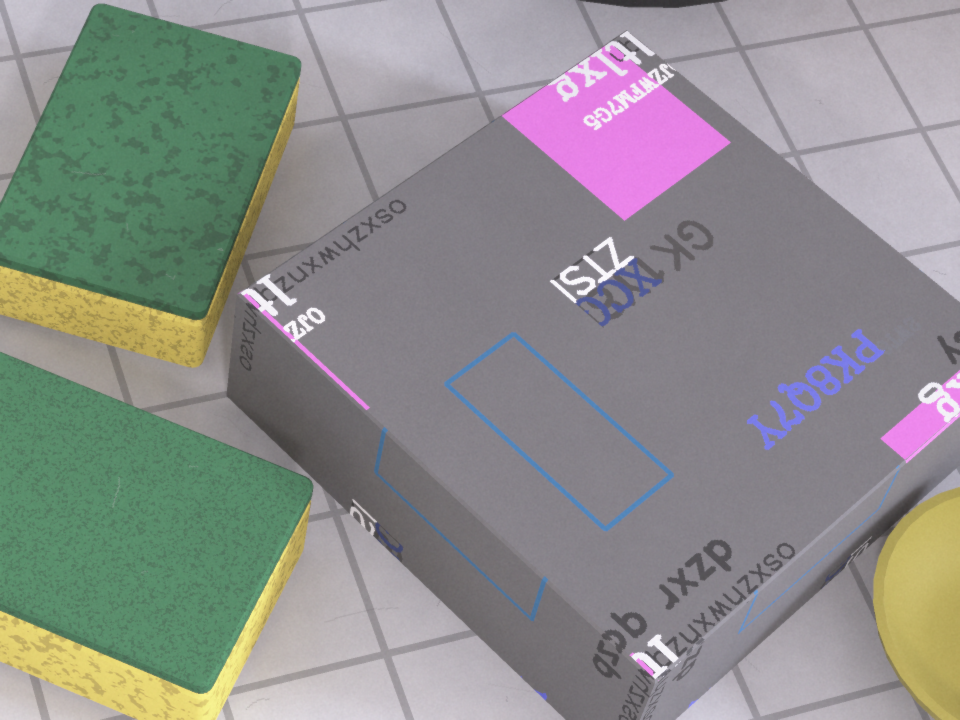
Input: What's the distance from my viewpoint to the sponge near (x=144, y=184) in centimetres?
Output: 73.2 centimetres
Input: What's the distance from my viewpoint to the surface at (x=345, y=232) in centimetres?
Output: 70.6 centimetres
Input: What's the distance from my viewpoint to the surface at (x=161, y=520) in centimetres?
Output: 66.2 centimetres
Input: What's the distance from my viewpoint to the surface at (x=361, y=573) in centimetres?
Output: 70.2 centimetres
